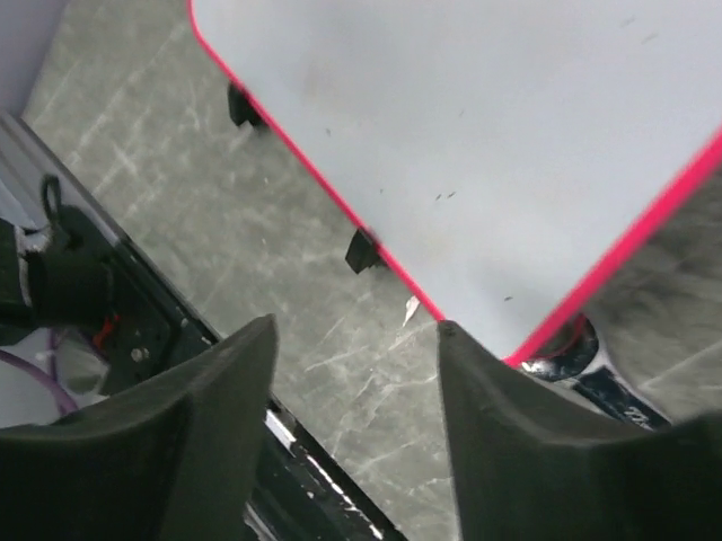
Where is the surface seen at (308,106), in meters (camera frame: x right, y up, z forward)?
(-0.030, 0.095, 0.284)

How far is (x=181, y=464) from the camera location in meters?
0.08

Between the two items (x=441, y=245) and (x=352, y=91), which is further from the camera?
(x=352, y=91)

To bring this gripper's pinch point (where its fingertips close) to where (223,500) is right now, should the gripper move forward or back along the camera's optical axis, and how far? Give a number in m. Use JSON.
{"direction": "back", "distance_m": 0.047}

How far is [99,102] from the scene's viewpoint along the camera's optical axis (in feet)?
1.55

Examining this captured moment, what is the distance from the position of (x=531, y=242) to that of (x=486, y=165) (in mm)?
37

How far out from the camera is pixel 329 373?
32.2 cm

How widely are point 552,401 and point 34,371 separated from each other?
399 millimetres

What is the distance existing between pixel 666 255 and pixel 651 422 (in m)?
0.08

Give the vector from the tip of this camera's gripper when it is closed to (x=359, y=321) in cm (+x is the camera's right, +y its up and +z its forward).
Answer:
(0.1, -1.5, 16.4)

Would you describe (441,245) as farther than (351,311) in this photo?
No

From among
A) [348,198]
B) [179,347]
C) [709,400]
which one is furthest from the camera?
[179,347]

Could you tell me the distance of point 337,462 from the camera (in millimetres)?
315

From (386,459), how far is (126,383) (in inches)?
9.51

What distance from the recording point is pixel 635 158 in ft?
0.50

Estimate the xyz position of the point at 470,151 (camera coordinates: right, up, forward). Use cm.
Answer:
(4.6, 5.0, 20.4)

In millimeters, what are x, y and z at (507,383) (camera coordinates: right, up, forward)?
(28, -22, 93)

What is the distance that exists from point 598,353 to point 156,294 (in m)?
0.34

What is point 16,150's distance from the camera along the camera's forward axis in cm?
54.2

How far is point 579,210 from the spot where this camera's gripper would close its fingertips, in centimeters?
9.3

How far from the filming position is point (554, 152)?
0.570ft

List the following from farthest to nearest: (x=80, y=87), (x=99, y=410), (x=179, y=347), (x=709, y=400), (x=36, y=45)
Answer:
(x=36, y=45) → (x=80, y=87) → (x=179, y=347) → (x=709, y=400) → (x=99, y=410)

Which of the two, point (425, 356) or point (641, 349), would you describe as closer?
point (641, 349)

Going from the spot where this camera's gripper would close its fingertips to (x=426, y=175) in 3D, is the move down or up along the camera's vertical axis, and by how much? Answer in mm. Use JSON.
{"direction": "up", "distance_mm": 63}

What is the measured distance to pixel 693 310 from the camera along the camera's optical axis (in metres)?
0.22

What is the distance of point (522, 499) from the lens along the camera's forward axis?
6.6 cm

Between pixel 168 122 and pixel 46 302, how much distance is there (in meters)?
0.17
